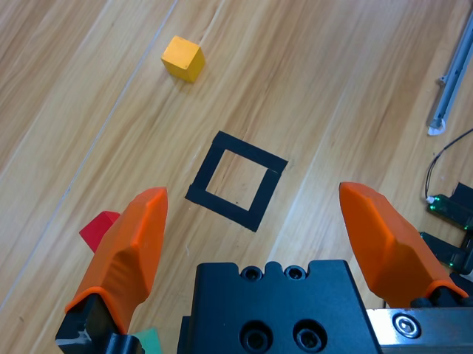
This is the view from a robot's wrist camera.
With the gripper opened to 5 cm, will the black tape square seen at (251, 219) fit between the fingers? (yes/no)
no
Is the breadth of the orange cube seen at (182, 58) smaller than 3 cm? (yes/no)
no
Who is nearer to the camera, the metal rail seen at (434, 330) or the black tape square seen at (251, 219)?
the metal rail
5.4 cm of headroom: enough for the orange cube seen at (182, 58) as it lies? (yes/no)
yes
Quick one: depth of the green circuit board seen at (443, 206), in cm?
34.4 cm
